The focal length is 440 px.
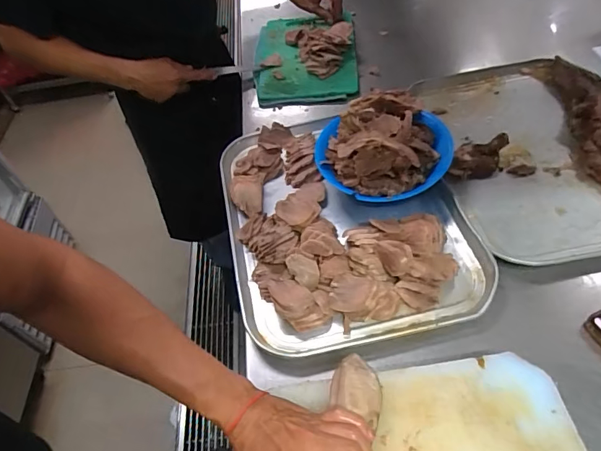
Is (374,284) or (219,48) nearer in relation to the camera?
(374,284)

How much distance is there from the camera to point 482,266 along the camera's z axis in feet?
2.072

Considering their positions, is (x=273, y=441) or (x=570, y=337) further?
(x=570, y=337)

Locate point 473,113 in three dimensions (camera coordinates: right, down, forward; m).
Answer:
(0.339, -0.221, 0.873)

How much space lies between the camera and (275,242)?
2.162ft

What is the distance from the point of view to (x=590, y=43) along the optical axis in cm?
96.7

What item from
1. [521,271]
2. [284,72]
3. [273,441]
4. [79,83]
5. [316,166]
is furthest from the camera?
[79,83]

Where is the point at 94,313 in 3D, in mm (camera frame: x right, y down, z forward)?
(-200, 86, 422)

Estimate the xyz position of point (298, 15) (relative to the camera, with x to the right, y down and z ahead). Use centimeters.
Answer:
(-0.7, -55.1, 115.7)

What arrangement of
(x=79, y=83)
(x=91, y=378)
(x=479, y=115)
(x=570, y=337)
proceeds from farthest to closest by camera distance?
(x=79, y=83) > (x=91, y=378) > (x=479, y=115) > (x=570, y=337)

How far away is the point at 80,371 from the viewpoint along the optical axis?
1.500 meters

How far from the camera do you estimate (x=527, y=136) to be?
0.798 metres

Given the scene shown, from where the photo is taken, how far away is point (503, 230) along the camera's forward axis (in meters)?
0.683

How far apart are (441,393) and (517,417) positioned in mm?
77

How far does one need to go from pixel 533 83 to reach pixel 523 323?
537 millimetres

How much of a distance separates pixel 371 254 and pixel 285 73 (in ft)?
1.800

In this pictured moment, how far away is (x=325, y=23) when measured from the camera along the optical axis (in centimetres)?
110.8

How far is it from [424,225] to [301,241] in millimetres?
183

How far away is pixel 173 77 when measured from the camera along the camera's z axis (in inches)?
38.14

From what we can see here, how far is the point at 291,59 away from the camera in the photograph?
1012 millimetres

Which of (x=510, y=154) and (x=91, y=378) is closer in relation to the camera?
(x=510, y=154)

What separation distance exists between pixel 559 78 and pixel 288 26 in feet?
2.079

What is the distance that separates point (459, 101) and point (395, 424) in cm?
65.2
